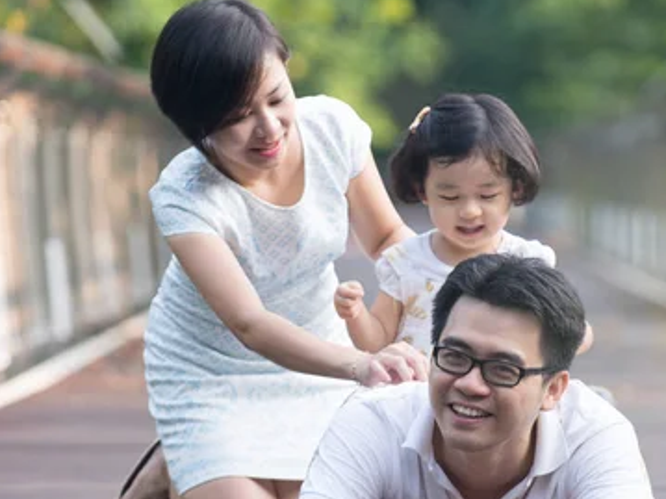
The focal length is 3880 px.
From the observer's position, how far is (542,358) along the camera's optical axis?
8347 mm

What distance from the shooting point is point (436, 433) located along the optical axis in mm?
8717

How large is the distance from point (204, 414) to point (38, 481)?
4331mm

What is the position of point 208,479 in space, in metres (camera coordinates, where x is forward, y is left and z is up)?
(10.20, 0.33, -0.60)

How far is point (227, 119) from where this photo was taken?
30.6 ft

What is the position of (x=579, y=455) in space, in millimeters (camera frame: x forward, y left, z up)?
(8654, -551, -460)

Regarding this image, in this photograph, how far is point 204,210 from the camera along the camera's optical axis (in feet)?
31.8

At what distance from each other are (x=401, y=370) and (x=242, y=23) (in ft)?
3.91

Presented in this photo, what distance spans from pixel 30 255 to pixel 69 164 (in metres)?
3.07

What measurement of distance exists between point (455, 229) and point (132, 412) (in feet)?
33.5

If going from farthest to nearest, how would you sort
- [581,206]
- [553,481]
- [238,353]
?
[581,206], [238,353], [553,481]

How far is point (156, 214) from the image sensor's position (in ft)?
31.8

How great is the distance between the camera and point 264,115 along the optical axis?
9366 millimetres

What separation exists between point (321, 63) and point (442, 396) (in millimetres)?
53694

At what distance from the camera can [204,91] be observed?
9223 millimetres

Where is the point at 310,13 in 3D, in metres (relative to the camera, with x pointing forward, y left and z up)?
(56.19, 0.32, 3.41)

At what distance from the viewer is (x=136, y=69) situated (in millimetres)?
41888

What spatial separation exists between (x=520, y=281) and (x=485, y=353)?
180 millimetres

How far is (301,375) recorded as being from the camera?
10.4 m

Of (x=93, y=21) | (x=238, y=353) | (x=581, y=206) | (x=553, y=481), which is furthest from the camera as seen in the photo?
(x=581, y=206)

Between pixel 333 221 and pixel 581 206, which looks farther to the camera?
pixel 581 206

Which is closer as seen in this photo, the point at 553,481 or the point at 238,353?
the point at 553,481
